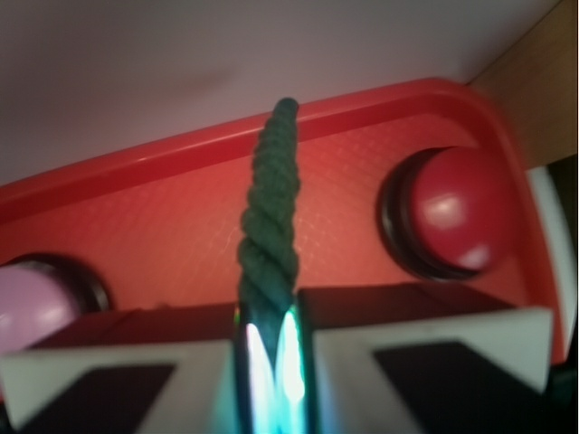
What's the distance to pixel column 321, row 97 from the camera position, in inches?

6.9 inches

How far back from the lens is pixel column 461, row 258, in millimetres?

160 millimetres

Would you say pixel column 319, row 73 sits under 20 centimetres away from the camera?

yes

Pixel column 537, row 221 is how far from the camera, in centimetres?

18.3 centimetres

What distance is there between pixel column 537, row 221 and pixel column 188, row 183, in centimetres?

22.8 centimetres

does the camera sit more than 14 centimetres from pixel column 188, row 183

yes

